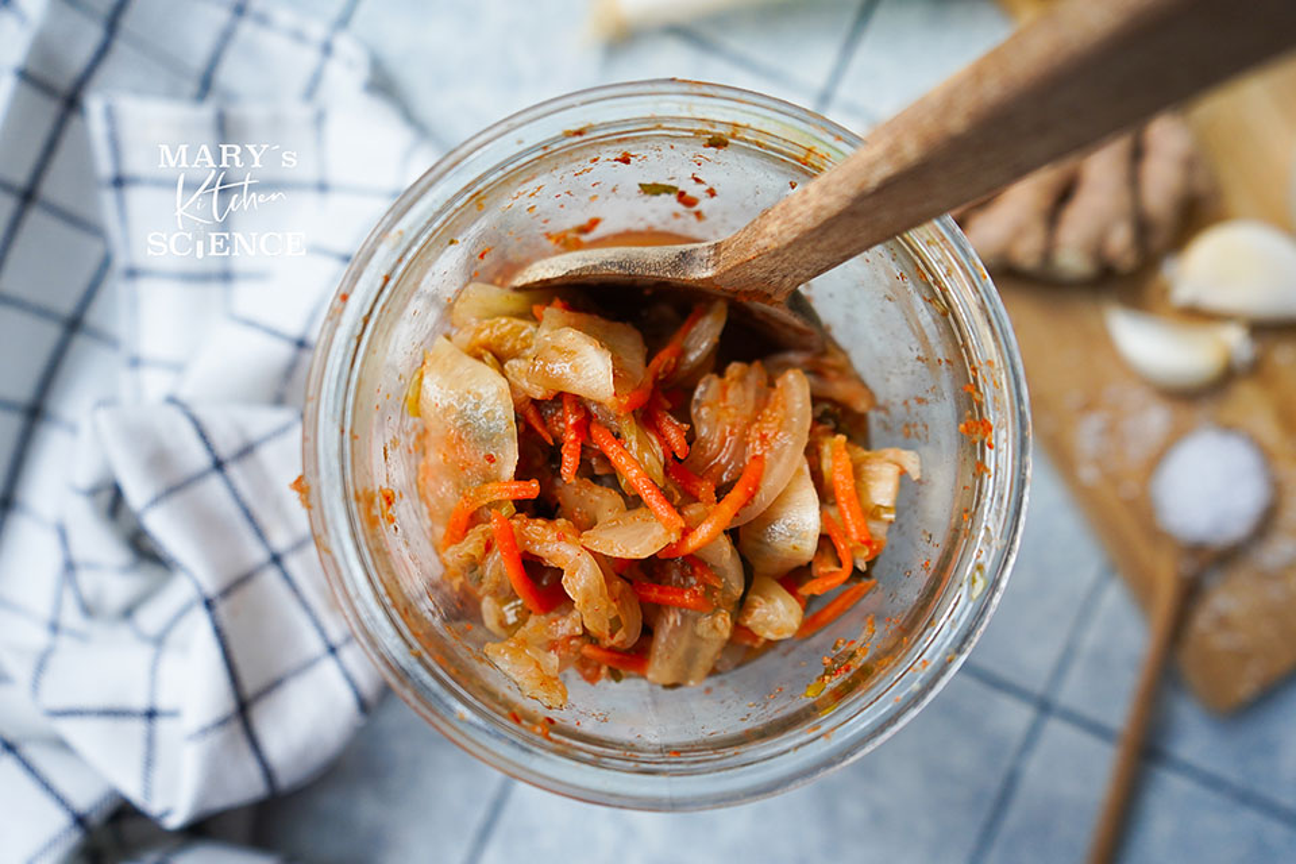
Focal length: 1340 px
[INFO] the glass jar at [860, 303] width, estimated: 4.4 inches
[INFO] true length of the peeled garlic clove at [1177, 348]: 1.3 inches
[INFO] the peeled garlic clove at [1177, 348] to the glass jar mouth at [697, 766] dist: 5.9 inches
[INFO] deeper of the shredded carrot at [636, 477] and the peeled garlic clove at [1177, 348]: The peeled garlic clove
